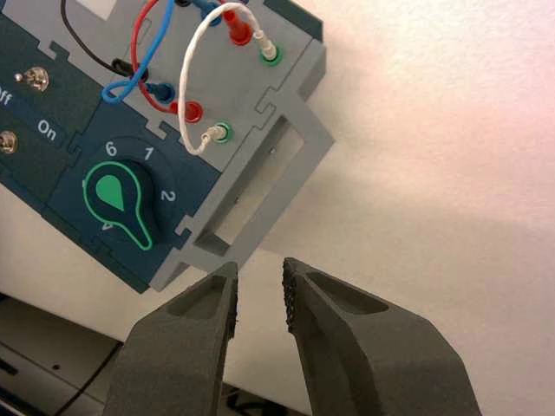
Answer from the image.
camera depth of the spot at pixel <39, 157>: 25.5 centimeters.
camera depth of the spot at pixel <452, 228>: 31.8 centimeters.
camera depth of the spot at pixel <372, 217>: 32.4 centimeters.
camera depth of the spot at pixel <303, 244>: 33.4 centimeters.
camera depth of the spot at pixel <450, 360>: 7.6 centimeters.
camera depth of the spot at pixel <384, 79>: 30.6 centimeters.
